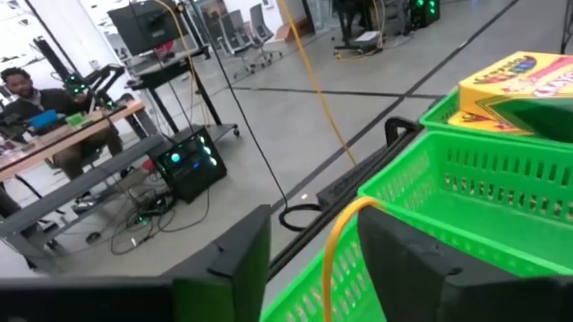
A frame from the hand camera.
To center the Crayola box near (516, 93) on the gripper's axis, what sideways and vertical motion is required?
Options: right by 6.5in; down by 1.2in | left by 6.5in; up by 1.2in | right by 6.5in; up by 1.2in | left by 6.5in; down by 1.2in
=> right by 6.5in; up by 1.2in
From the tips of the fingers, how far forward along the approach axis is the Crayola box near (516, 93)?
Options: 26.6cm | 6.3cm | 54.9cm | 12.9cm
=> 12.9cm
